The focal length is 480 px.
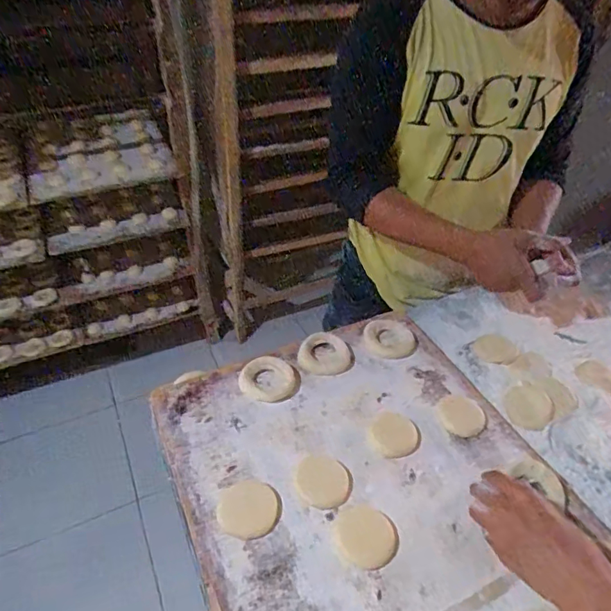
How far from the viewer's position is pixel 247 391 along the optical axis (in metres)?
0.67

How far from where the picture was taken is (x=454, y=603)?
0.49 m

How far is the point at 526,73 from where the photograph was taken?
0.81 meters

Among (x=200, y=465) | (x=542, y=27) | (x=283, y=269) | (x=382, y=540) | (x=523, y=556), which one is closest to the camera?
(x=523, y=556)

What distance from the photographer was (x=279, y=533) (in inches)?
20.92

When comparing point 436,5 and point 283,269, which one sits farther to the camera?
point 283,269

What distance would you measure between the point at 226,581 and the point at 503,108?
2.671 feet

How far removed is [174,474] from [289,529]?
160 millimetres

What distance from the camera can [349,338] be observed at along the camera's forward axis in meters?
0.75

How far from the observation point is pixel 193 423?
0.64 m

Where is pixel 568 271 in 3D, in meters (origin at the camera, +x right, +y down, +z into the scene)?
(0.421, -0.054, 0.769)

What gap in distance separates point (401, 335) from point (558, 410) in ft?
0.81

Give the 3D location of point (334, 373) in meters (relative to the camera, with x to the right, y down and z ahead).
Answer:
(0.042, 0.100, 0.709)

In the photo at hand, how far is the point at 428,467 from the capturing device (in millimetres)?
601

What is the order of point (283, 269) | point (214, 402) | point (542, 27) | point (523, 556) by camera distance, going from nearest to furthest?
point (523, 556), point (214, 402), point (542, 27), point (283, 269)

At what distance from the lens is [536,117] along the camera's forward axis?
0.84 m

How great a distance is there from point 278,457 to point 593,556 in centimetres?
33.9

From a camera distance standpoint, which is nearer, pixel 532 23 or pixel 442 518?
pixel 442 518

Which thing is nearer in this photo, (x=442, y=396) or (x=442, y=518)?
(x=442, y=518)

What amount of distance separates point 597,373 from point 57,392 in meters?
0.82

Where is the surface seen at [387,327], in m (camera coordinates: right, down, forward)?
(0.132, 0.035, 0.769)

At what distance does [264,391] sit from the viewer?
2.197ft

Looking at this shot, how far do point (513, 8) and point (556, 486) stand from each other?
704 millimetres
